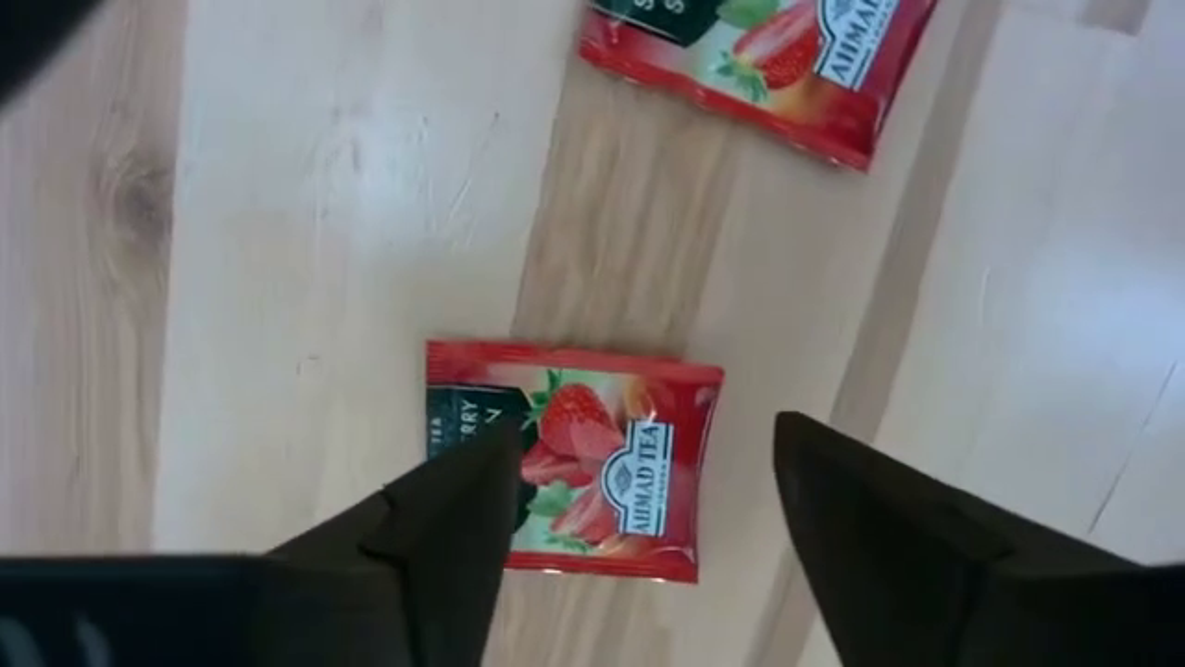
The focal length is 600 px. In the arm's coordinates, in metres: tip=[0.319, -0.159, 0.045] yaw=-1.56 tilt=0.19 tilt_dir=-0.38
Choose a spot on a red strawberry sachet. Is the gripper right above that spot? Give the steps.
Red strawberry sachet: at (615, 408)
Spot straight below the gripper: (620, 378)
Gap right in the picture ≈ -0.001 m
Gap up in the picture ≈ -0.008 m
Picture right, in the arm's axes = (cos(yaw), sin(yaw)) = (cos(-1.56), sin(-1.56)) = (0.011, -1.000)
Picture up, in the arm's axes = (-sin(yaw), cos(yaw)) = (1.000, 0.011)
Move = gap right × picture right + gap up × picture up = -0.001 × (0.011, -1.000) + (-0.008) × (1.000, 0.011) = (-0.008, 0.001) m
Goal = tip + move = (0.319, -0.159) + (-0.008, 0.001) = (0.311, -0.158) m
Distance to move = √((-0.008)² + 0.001²) = 0.008 m
Lined up (within 0.02 m)? 0.008 < 0.02, so yes
